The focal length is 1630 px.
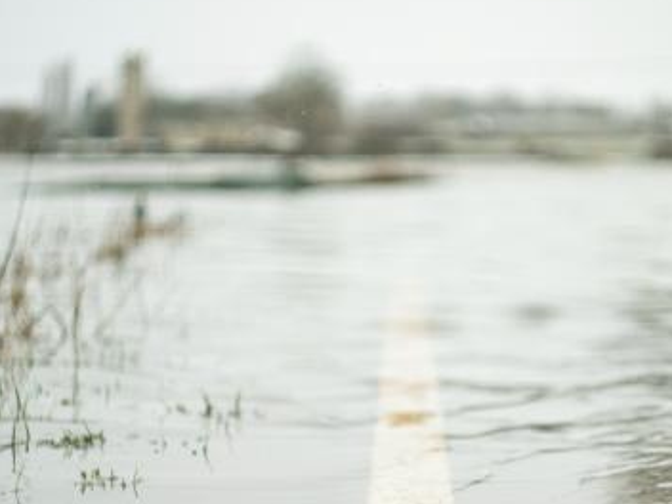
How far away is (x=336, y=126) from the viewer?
189ft

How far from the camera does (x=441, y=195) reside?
1463 inches

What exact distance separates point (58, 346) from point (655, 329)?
11.0 ft

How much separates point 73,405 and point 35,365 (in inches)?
51.6

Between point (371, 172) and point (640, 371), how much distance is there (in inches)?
1765

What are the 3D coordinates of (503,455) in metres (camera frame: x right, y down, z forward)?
(0.54, 0.66, 5.26)

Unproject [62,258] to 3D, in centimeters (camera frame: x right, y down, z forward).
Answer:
(-236, 6, 1440)

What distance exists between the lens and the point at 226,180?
4023 cm

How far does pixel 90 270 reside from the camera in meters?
13.7

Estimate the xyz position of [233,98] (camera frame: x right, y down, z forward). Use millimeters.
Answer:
(-1909, -2889, 31159)

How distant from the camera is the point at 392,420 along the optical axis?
19.7 ft

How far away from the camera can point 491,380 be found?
7160mm

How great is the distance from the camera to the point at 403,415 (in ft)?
20.1

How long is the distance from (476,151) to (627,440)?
71.9 m

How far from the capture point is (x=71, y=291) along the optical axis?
37.8 feet

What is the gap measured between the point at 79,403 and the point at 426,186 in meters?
39.0

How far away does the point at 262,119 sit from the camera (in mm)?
30425

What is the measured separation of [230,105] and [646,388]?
81.6ft
